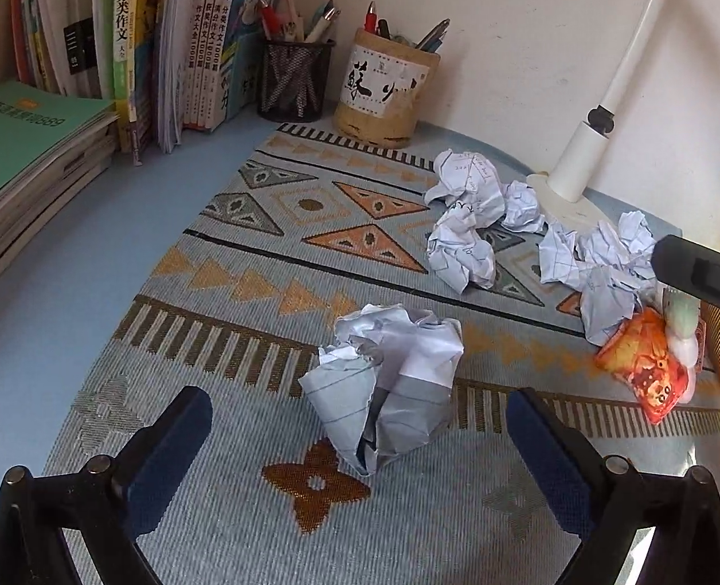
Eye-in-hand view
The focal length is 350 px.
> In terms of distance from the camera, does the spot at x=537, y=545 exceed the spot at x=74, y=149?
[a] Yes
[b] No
[b]
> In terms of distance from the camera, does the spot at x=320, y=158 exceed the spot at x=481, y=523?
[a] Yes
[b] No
[a]
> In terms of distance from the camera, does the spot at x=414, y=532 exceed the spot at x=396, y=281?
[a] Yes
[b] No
[b]
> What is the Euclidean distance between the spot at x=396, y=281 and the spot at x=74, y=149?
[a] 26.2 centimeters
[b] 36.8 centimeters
[a]
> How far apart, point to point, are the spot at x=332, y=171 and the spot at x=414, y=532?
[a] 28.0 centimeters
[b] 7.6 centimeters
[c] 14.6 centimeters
[a]
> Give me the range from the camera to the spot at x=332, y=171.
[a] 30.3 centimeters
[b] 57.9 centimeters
[a]
